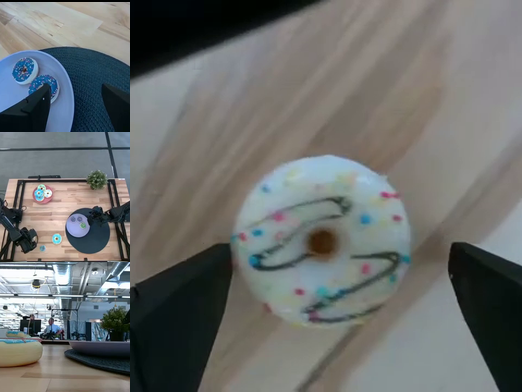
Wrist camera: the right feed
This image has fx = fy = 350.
move to the small sprinkled donut at column 322, row 239 in tool frame:
left by 1 centimeter / up by 1 centimeter / back by 1 centimeter
